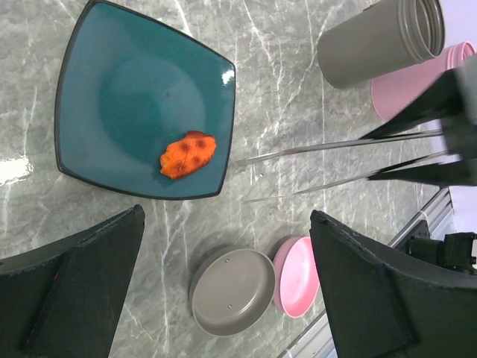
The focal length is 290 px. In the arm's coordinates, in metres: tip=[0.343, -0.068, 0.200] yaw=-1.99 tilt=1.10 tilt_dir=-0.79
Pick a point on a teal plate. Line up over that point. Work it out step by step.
Teal plate: pixel (139, 85)
Where the gripper would land: (126, 211)
Gap right in the picture: about 0.001 m
Gap up in the picture: about 0.130 m
Picture right, in the arm's axes = (cos(yaw), sin(yaw)) = (cos(-1.99), sin(-1.99)) = (-0.407, -0.913)
Picture up, in the arm's axes = (-sin(yaw), cos(yaw)) = (0.913, -0.407)
Move = gap right * picture right + gap up * picture up = 0.001 * (-0.407, -0.913) + 0.130 * (0.913, -0.407) = (0.118, -0.054) m
Goal = tip + move = (0.343, -0.068) + (0.118, -0.054) = (0.461, -0.122) m
Length of the move = sqrt(0.118^2 + (-0.054)^2) = 0.130 m
Already lined up (within 0.02 m)? 0.130 >= 0.02, so no
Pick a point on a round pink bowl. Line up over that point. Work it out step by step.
Round pink bowl: pixel (297, 287)
Where the gripper would land: (126, 211)
Gap right in the picture: about 0.256 m
Gap up in the picture: about -0.112 m
Picture right, in the arm's axes = (cos(yaw), sin(yaw)) = (cos(-1.99), sin(-1.99)) = (-0.407, -0.913)
Picture up, in the arm's axes = (-sin(yaw), cos(yaw)) = (0.913, -0.407)
Move = gap right * picture right + gap up * picture up = 0.256 * (-0.407, -0.913) + (-0.112) * (0.913, -0.407) = (-0.206, -0.188) m
Goal = tip + move = (0.343, -0.068) + (-0.206, -0.188) = (0.137, -0.256) m
Length of the move = sqrt((-0.206)^2 + (-0.188)^2) = 0.279 m
Already lined up (within 0.02 m)? 0.279 >= 0.02, so no
